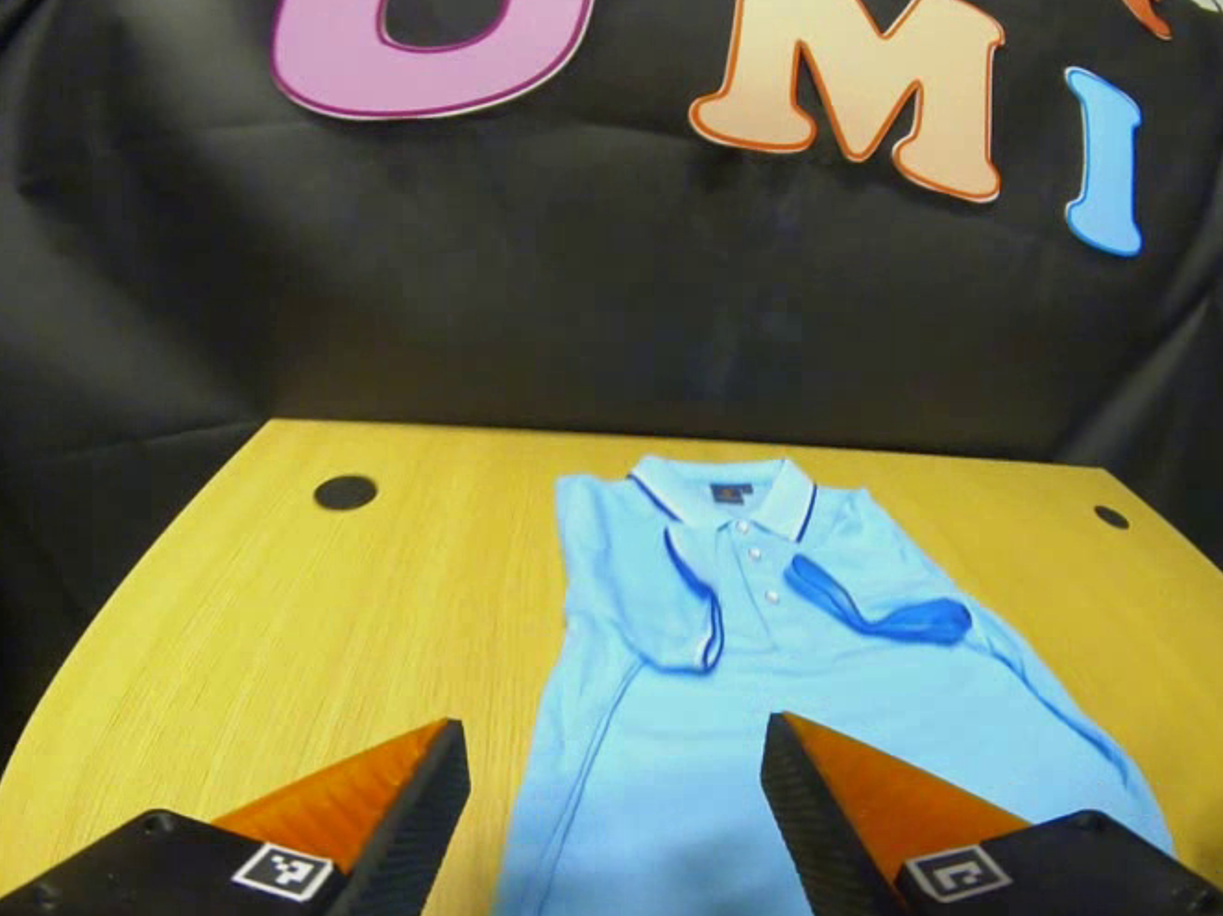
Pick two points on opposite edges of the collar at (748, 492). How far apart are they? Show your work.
Physical span ≈ 15.1 cm
Opposite edges: (630, 477), (815, 502)
Apparent span = √((815 - 630)² + (502 - 477)²) = 187 px
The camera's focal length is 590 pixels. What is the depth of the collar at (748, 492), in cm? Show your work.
Depth = focal length · physical span / apparent span = 590 · 15.1 / 187 = 47.6 cm
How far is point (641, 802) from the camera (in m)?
0.232
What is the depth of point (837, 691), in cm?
29.5
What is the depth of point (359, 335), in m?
0.479
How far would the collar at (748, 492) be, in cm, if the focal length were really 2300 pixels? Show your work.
Depth = focal length · physical span / apparent span = 2300 · 15.1 / 187 = 185.7 cm
